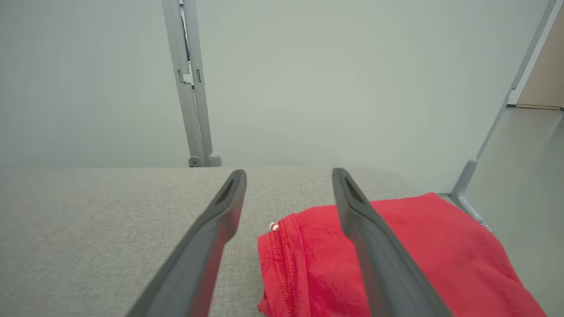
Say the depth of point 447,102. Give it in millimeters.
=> 666 mm, roughly.
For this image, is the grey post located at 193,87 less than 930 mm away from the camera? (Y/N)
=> Y
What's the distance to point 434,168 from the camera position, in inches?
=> Estimated at 30.8 in.
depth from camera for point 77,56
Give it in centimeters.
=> Estimated at 54.8 cm.
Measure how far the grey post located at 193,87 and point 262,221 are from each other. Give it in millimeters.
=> Approximately 492 mm.
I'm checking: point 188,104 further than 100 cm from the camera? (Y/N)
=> N
